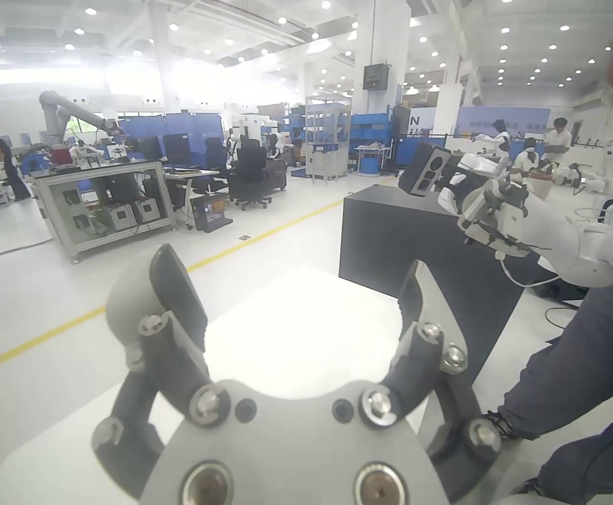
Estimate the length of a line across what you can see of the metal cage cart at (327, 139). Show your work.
Actual size: about 110.6 cm
Endpoints: (305, 139), (348, 139)
Size in pixels = 348 - 305 = 43 px
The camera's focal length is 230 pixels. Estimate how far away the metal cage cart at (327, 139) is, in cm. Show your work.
Depth = focal length * actual size / size in pixels = 230 * 110.6 / 43 = 591.6 cm
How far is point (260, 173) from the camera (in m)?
3.95
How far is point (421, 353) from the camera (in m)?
0.07
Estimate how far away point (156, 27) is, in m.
4.37
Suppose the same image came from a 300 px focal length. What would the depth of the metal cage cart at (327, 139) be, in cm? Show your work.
Depth = focal length * actual size / size in pixels = 300 * 110.6 / 43 = 771.6 cm
